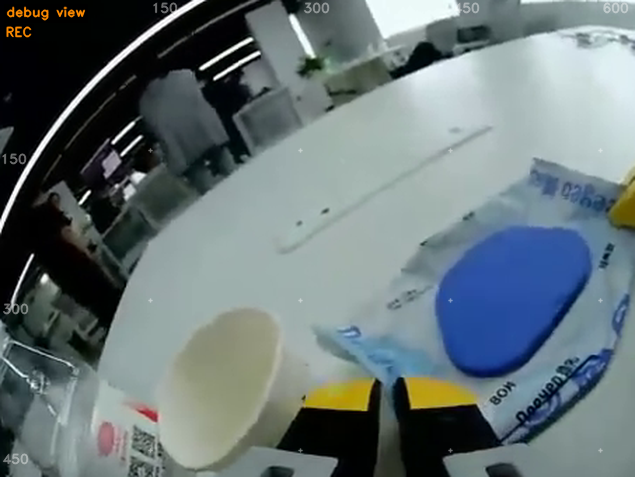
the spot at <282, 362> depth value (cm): 9.5
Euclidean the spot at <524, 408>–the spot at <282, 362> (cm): 10.1
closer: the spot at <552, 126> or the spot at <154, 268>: spot at <552, 126>
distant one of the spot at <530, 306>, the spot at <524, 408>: spot at <530, 306>
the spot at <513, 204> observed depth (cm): 17.7
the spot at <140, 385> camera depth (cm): 28.0
